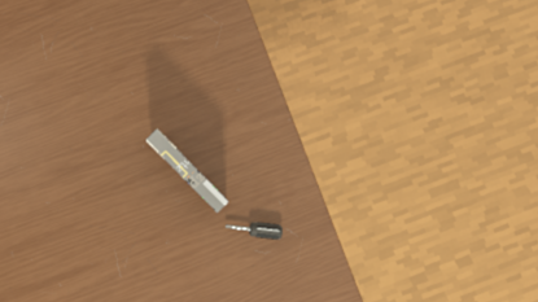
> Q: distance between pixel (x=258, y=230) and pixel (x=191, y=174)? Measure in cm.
around 14.6 centimeters
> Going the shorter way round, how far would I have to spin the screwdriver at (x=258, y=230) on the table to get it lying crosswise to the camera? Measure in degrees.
around 6°
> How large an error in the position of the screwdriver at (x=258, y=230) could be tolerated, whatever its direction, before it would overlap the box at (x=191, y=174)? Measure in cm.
around 2.3 centimeters
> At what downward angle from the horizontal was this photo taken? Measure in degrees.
around 84°
